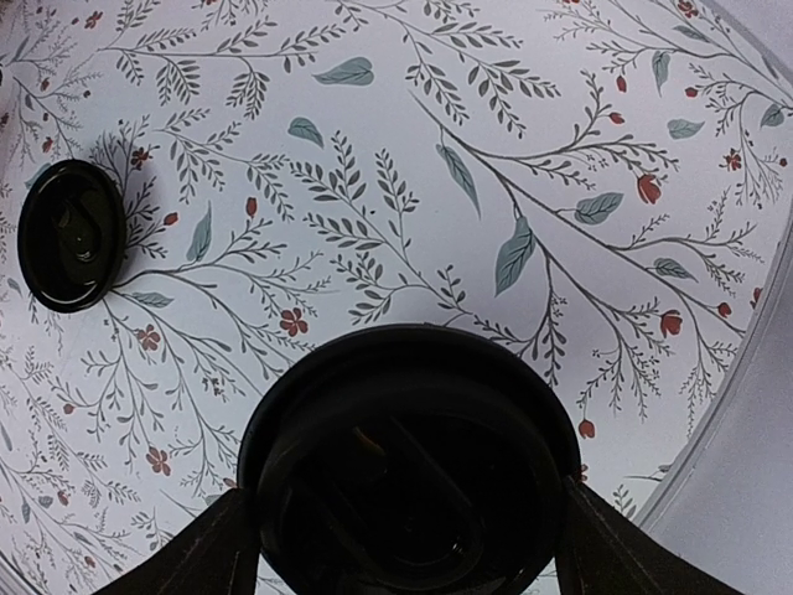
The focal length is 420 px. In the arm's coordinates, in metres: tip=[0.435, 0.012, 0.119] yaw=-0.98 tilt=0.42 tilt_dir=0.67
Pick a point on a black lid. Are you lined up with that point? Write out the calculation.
Black lid: at (72, 226)
Spot straight below the gripper: (403, 510)
Gap right in the picture ≈ -0.203 m
Gap up in the picture ≈ 0.098 m
Picture right, in the arm's axes = (cos(yaw), sin(yaw)) = (cos(-0.98), sin(-0.98)) = (0.557, -0.830)
Picture up, in the arm's axes = (-sin(yaw), cos(yaw)) = (0.830, 0.557)
Move = gap right * picture right + gap up * picture up = -0.203 * (0.557, -0.830) + 0.098 * (0.830, 0.557) = (-0.032, 0.223) m
Target = tip + move = (0.435, 0.012) + (-0.032, 0.223) = (0.403, 0.235) m
Length of the move = sqrt((-0.032)^2 + 0.223^2) = 0.225 m
Lined up (within 0.02 m)? 0.225 >= 0.02, so no
